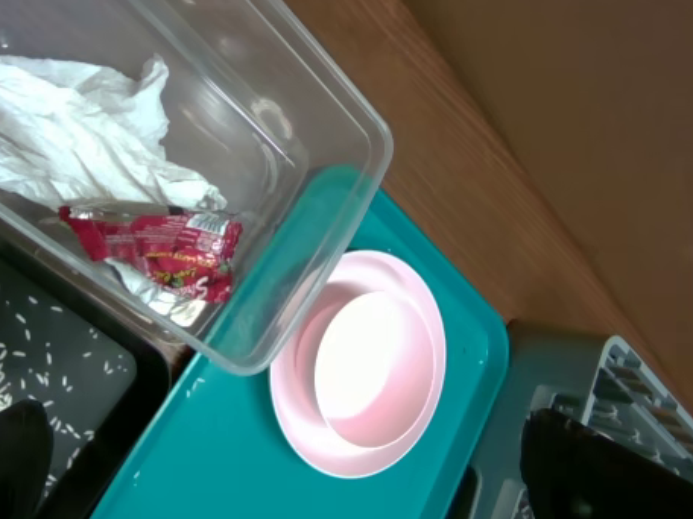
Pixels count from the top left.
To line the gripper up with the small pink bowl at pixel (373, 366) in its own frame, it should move 2.9 in right and 8.2 in down.
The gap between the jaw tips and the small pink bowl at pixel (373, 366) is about 13.9 in.
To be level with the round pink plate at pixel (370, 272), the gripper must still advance 11.9 in.
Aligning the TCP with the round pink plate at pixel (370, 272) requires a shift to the right.
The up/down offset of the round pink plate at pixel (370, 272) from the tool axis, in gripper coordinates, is 5.1 in down.
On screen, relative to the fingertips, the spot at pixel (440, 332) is higher.
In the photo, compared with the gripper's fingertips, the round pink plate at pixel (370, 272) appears higher.
